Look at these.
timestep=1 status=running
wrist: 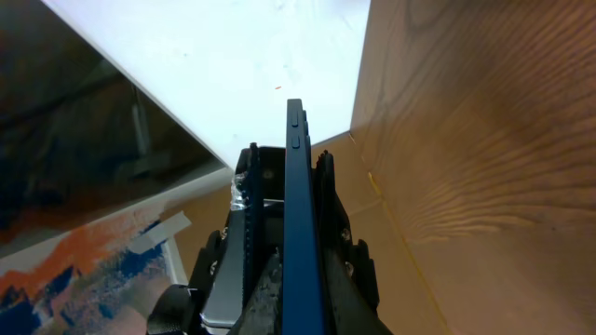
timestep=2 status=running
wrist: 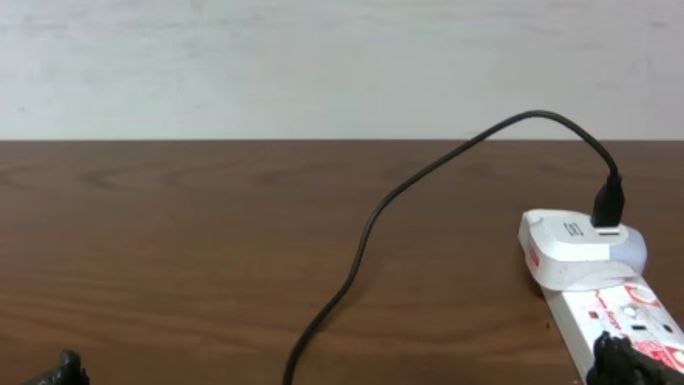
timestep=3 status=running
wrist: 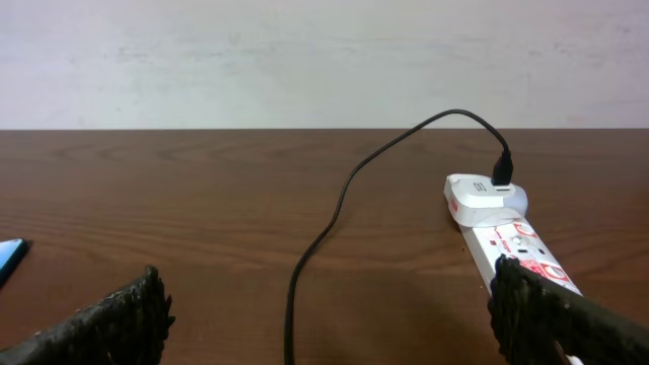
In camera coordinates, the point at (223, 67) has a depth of 0.58 metres.
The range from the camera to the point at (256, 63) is 0.57 metres.
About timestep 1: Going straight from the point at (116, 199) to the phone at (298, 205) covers 0.93 metres.
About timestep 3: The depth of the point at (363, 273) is 0.32 metres.
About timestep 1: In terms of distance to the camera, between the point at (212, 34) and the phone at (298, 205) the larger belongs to the point at (212, 34).
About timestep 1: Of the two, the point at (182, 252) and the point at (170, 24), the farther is the point at (182, 252).
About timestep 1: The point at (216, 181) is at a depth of 0.86 metres.
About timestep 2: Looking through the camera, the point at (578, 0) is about 0.54 metres away.
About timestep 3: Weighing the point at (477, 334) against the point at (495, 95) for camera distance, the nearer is the point at (477, 334).
